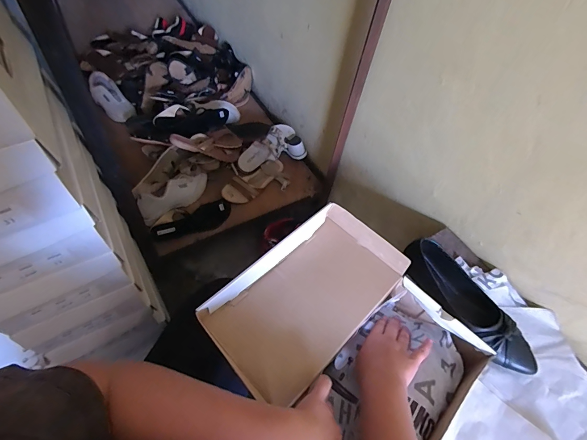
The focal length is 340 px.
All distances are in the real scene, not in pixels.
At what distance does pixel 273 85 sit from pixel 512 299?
985 millimetres

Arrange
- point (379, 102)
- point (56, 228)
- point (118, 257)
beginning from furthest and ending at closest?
point (379, 102) → point (118, 257) → point (56, 228)

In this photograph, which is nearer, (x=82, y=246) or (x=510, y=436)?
(x=82, y=246)

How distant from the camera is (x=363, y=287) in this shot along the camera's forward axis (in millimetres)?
542

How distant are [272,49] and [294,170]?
0.437m

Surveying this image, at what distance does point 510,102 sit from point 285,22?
73.2 centimetres

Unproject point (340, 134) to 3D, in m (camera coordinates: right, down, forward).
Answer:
(0.129, -0.242, 0.942)

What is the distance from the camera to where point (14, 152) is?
25.6 centimetres

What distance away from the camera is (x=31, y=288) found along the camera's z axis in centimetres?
38.4

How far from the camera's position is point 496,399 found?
21.40 inches

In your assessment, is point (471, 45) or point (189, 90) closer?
point (471, 45)

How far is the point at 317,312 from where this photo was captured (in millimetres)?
512

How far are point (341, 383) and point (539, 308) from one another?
1.297 feet

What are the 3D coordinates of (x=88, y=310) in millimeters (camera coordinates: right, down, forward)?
(-298, 130, 479)

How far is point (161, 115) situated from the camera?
3.306ft

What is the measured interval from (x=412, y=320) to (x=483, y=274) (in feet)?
0.616

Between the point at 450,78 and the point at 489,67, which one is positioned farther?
the point at 450,78

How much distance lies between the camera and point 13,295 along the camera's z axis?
37.8 cm

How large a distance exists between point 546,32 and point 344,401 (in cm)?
60.3

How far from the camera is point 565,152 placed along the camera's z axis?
20.11 inches

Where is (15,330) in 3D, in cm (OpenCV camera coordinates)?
(-36.3, 14.4, 42.7)

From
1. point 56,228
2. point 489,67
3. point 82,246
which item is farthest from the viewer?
point 489,67

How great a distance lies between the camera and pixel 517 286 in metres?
0.651
